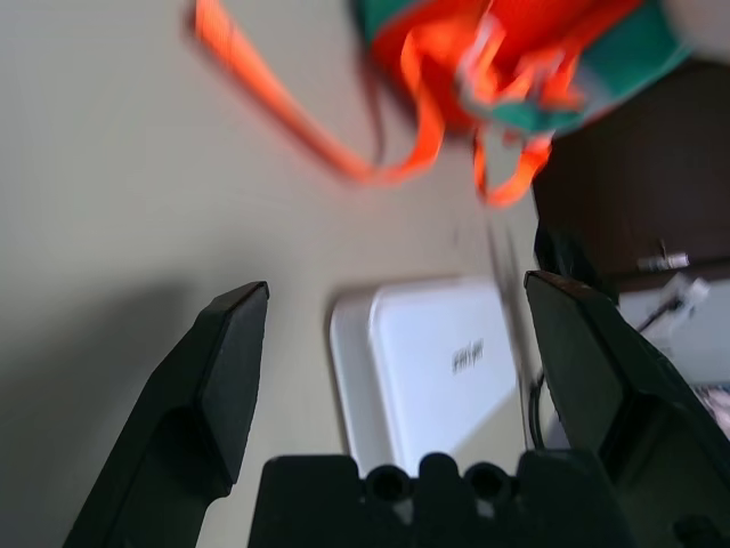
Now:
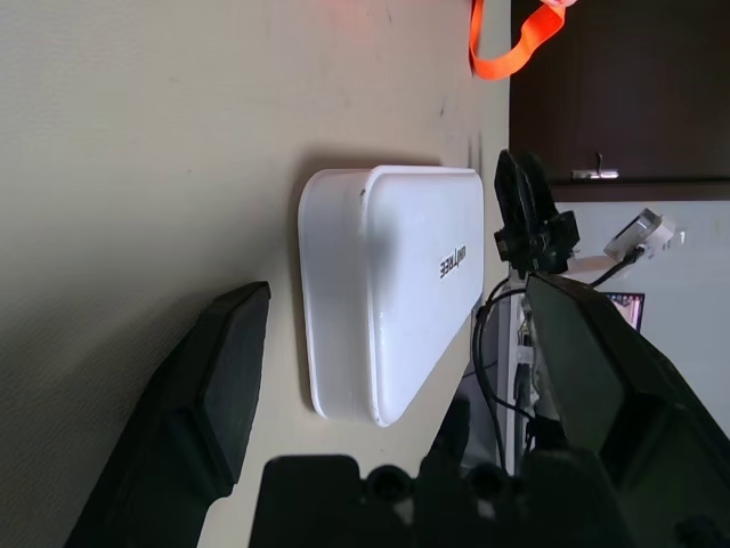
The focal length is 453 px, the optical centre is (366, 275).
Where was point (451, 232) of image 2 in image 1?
[461, 332]
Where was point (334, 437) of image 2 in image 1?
hidden
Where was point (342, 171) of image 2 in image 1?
[358, 297]
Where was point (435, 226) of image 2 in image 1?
[441, 328]
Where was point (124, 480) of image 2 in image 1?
on the gripper
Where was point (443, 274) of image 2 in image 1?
[457, 366]
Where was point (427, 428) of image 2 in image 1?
hidden
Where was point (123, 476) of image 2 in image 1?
on the gripper
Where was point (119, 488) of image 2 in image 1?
on the gripper
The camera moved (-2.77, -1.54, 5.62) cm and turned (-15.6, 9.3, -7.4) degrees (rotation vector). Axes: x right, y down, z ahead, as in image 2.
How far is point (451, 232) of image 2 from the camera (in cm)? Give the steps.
Match in image 1: (461, 332)
Lens distortion: small
Without the rotation = (461, 332) rotated by (15.6, -9.3, 7.4) degrees = (386, 215)
Parallax in x = 386 - 451 = -65 px
Pixels from centre = 386 - 366 = 20 px
Depth = (focal length * move right - pixels from centre * move ahead) / parallax = (453 * (-2.77) - 20 * 5.62) / (-65) = (-1254.81 - 112.4) / (-65) = -1367.21 / (-65) = 21.0 cm
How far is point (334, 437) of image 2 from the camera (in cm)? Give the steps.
Match in image 1: hidden, so can't triangulate
Depth by eye ~ 18.1 cm
